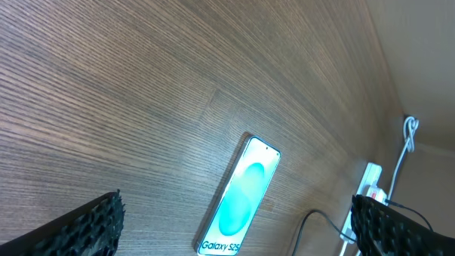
Where does the phone located at (x=222, y=236) sit, left or right, with respect to the gripper?
=> To reach the phone located at (x=222, y=236), the hand has to go left.
How far must you still advance to be level with the phone located at (x=222, y=236)? Give it in millimeters. A rough figure will do.
=> Measured along the approach axis, the fingertips are short of the phone located at (x=222, y=236) by 126 millimetres.
